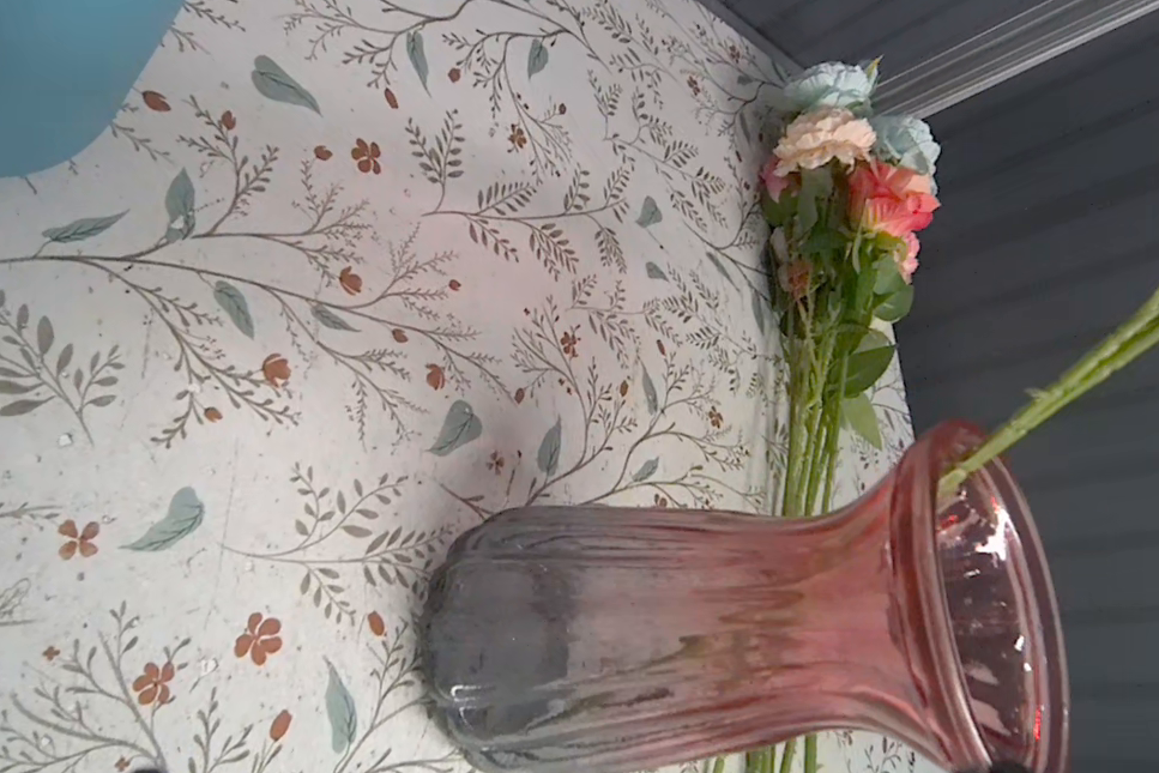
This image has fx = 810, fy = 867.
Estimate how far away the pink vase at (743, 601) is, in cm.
28.7
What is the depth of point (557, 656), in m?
0.282
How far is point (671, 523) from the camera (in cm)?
28.7
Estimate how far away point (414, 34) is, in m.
0.416
